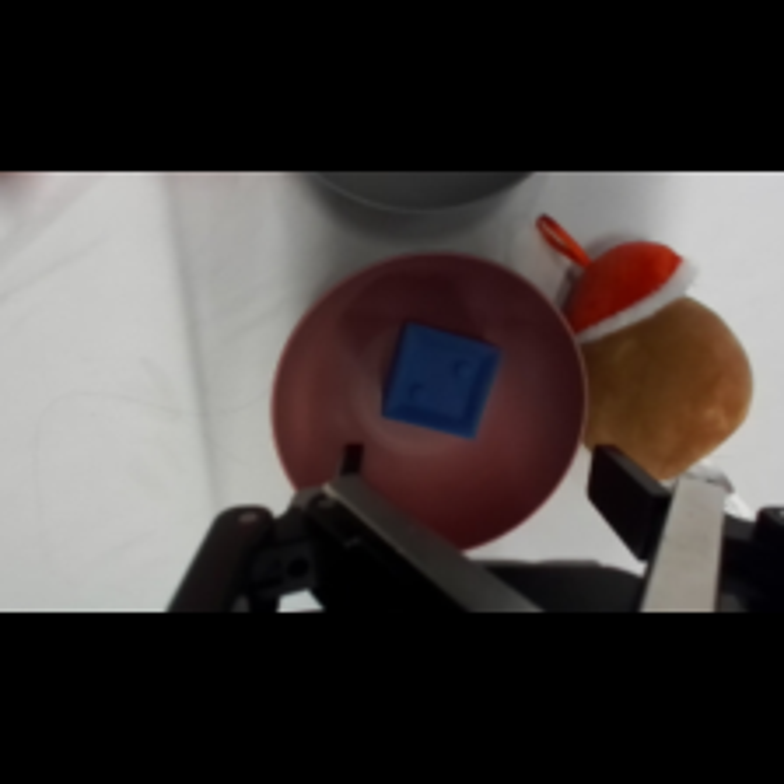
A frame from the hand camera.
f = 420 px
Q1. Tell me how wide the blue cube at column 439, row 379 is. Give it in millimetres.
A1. ~60mm

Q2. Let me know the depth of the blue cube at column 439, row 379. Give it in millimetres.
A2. ~251mm

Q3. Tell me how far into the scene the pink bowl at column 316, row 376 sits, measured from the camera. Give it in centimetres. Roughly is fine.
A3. ~25cm

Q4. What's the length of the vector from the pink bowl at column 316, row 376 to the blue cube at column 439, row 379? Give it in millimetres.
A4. ~73mm

